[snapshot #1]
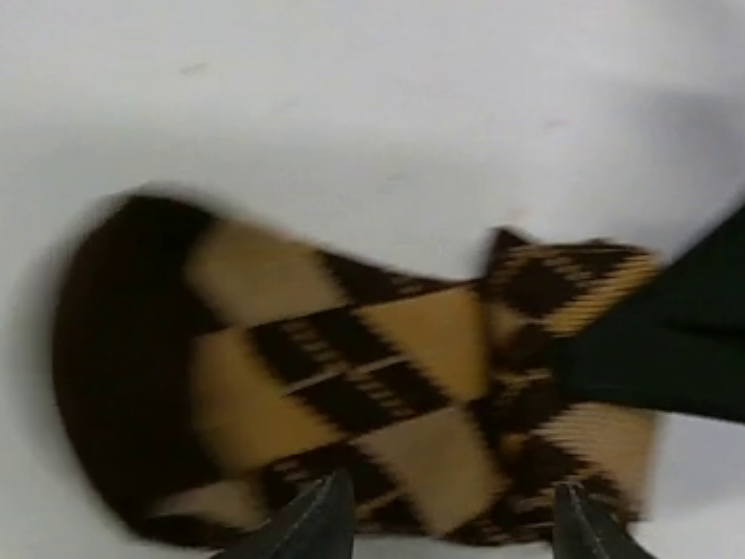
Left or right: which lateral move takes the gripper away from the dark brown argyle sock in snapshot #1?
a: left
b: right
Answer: b
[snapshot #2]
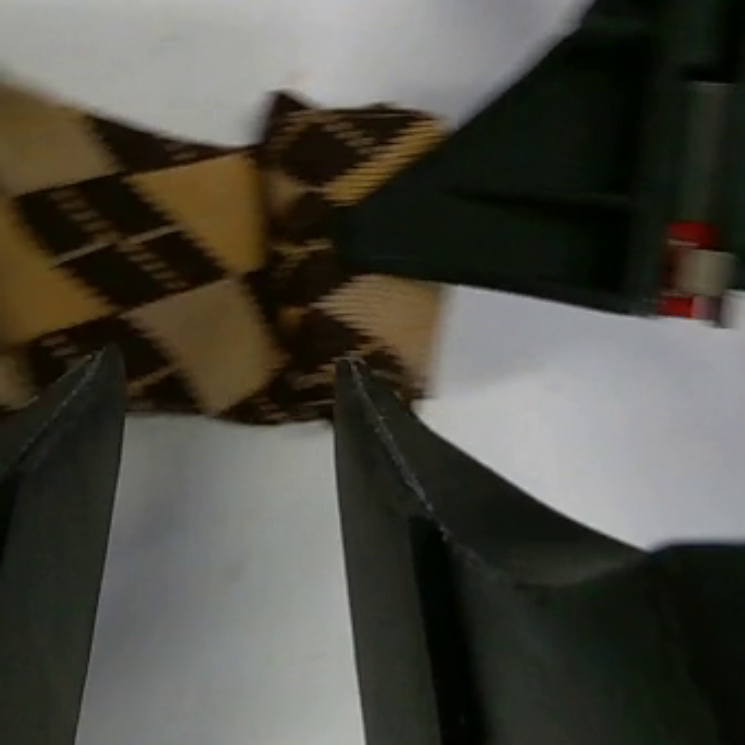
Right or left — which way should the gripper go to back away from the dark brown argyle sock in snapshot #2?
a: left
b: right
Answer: b
